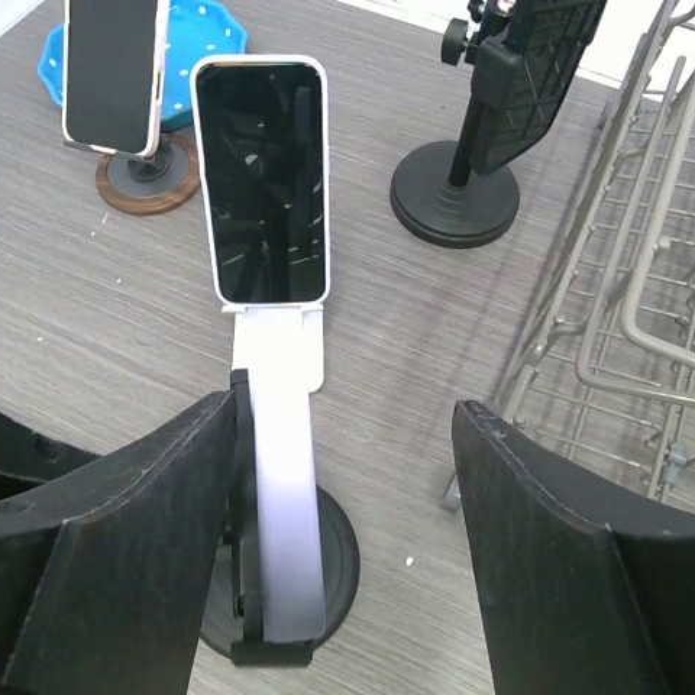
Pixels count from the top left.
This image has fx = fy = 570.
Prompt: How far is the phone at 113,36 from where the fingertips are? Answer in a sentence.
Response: The phone at 113,36 sits 38.8 cm from the gripper's fingertips.

